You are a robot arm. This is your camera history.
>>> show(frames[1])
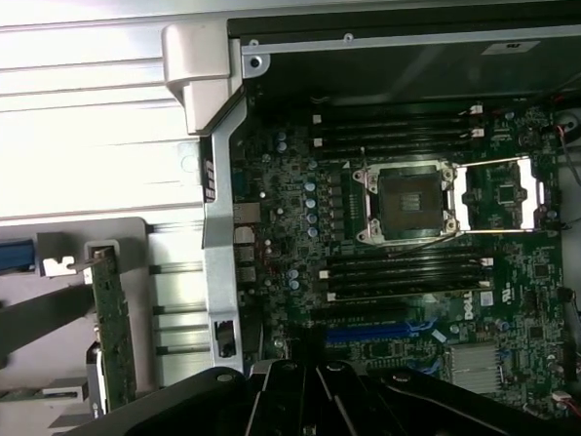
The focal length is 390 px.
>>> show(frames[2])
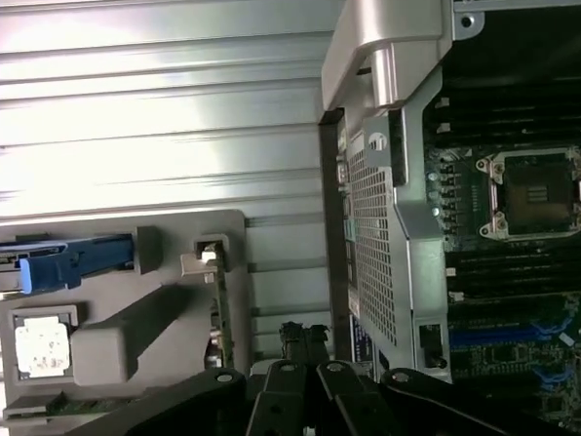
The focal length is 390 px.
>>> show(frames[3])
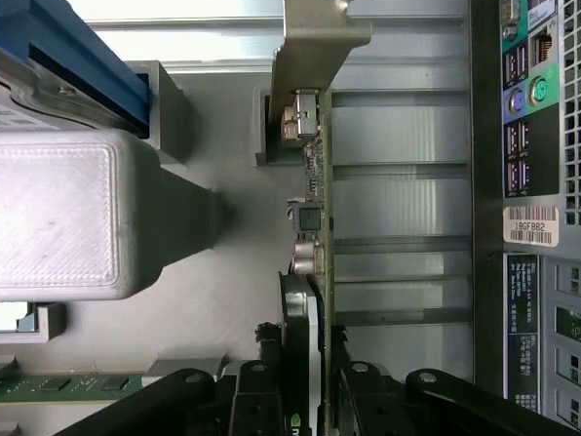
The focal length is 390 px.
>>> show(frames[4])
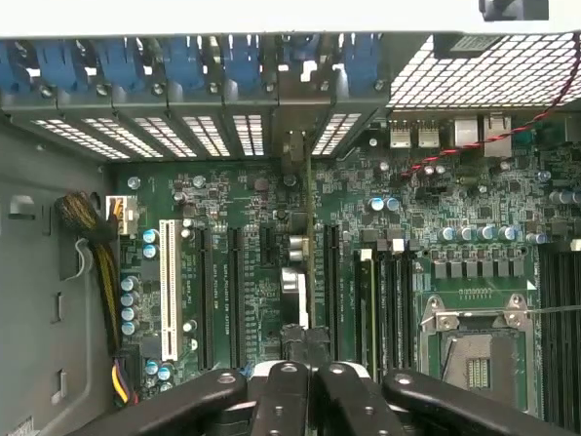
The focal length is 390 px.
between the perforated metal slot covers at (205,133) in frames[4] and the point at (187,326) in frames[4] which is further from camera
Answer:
the point at (187,326) in frames[4]
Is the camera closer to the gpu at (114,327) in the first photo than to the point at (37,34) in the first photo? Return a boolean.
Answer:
true
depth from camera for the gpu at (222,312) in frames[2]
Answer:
25.8 cm
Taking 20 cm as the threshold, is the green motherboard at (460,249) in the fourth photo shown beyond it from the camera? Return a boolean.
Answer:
true
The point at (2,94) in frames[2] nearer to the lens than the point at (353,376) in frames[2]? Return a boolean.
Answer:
false
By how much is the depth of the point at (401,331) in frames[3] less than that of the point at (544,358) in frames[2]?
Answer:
11.8 cm
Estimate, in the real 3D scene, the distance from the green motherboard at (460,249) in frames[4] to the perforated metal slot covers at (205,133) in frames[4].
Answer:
18.0 cm
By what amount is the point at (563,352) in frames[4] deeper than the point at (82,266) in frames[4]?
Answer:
5.7 cm
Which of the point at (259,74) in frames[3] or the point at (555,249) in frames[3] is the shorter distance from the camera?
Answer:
the point at (555,249) in frames[3]
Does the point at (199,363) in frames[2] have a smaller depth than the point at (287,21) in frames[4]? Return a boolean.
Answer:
false
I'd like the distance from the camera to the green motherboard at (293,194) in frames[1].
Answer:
35.2 cm
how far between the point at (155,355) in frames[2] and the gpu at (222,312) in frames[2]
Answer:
11.7 cm
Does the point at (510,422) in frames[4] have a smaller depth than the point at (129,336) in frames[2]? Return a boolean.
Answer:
true
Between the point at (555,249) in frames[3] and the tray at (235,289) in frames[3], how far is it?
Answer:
14.7 cm
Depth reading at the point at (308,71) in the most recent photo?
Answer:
14.2 cm
